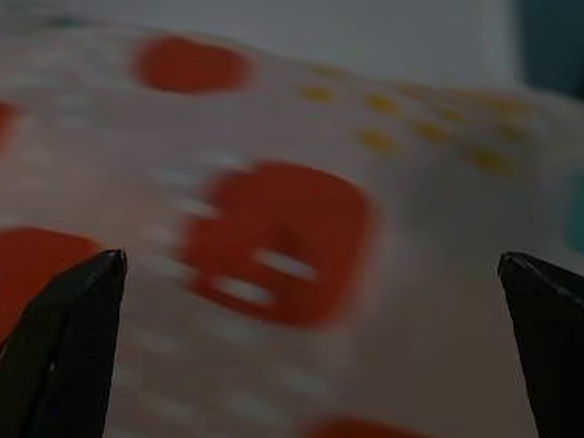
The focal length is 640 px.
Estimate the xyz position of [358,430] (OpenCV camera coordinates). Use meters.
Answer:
(0.021, 0.066, 0.204)

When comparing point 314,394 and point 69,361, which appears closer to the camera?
point 69,361

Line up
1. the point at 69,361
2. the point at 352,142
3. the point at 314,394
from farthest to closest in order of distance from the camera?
the point at 352,142
the point at 314,394
the point at 69,361

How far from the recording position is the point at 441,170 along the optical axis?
0.260 m

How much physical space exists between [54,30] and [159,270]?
0.493 ft

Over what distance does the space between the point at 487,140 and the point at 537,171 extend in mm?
24

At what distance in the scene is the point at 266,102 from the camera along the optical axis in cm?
26.7

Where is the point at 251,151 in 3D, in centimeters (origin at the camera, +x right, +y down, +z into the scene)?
(-1.6, -2.7, 25.4)

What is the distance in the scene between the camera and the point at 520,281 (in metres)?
0.109

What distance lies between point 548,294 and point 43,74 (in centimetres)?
24.6

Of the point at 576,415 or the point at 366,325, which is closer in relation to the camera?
the point at 576,415

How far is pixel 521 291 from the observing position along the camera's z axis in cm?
10.8

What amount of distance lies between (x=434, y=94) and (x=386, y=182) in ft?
0.210

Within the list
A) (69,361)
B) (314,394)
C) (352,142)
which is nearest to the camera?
(69,361)

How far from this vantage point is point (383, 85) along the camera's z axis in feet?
0.950

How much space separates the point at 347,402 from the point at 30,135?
165 mm

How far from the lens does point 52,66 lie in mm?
280

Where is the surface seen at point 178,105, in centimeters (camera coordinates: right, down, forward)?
(-4.8, -4.8, 26.5)

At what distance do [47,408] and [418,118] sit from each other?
22.8 cm

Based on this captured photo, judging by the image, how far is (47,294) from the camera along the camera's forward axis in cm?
9.1

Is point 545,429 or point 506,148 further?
point 506,148

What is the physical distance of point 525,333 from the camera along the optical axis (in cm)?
10.7

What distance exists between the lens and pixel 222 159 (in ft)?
0.823
